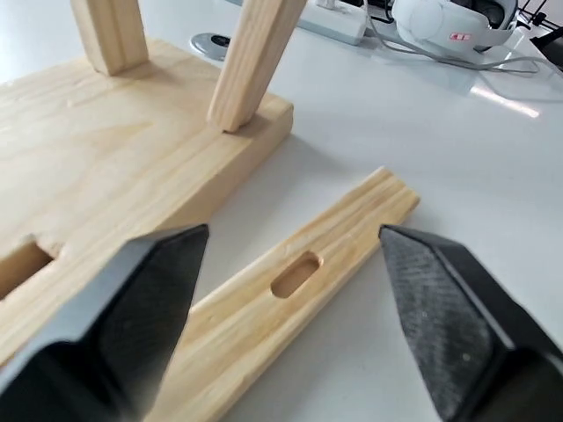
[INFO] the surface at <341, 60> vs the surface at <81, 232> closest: the surface at <81, 232>
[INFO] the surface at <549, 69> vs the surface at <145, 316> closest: the surface at <145, 316>
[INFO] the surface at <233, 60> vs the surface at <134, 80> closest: the surface at <233, 60>
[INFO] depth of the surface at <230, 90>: 16 centimeters
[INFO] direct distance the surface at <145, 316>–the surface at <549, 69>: 90 centimeters
